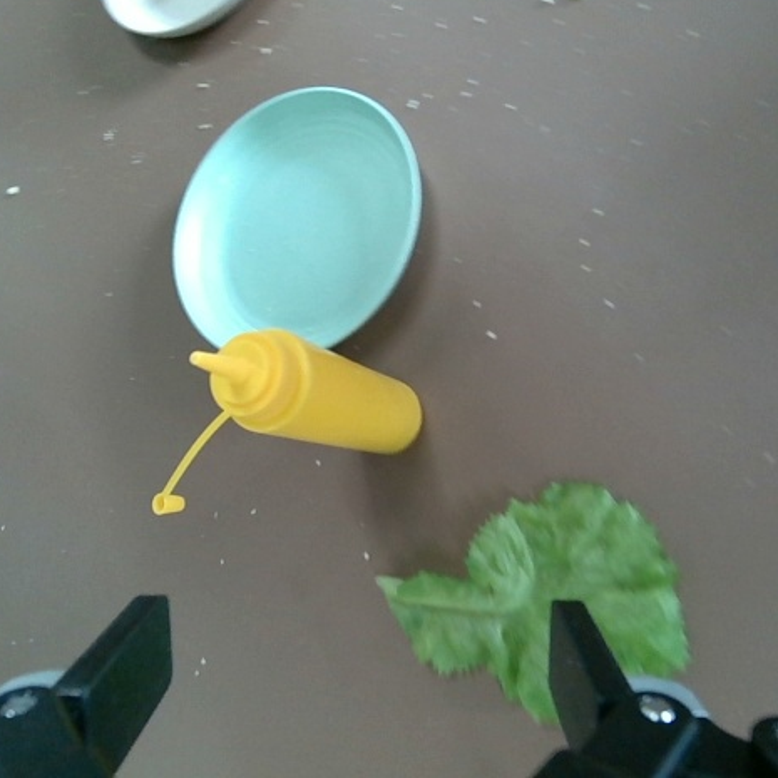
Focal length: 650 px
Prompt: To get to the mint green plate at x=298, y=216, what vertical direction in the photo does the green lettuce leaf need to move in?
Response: up

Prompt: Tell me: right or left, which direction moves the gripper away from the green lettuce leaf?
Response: left

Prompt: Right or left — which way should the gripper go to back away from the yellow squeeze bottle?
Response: right

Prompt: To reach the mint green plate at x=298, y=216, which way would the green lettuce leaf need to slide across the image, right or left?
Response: left

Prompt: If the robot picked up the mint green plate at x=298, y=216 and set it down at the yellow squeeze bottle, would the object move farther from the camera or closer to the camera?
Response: closer

